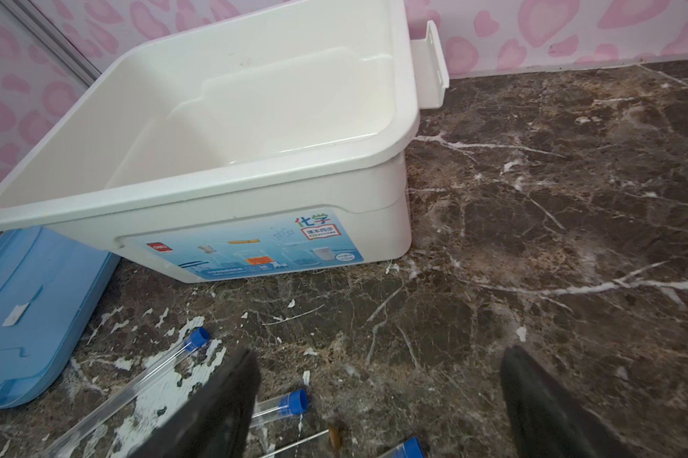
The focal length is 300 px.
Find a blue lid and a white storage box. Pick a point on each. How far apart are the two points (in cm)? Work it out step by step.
Blue lid: pixel (28, 296), depth ≈ 39.1 cm
White storage box: pixel (234, 202), depth ≈ 20.0 cm
Gap in the image plane ≈ 38.6 cm
Depth gap = 39.1 - 20.0 = 19.1 cm
Total distance = sqrt(gap in the image plane^2 + depth gap^2) = sqrt(38.6^2 + 19.1^2) = 43.1 cm
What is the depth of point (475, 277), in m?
0.28
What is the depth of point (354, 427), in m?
0.23
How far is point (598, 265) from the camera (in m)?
0.26
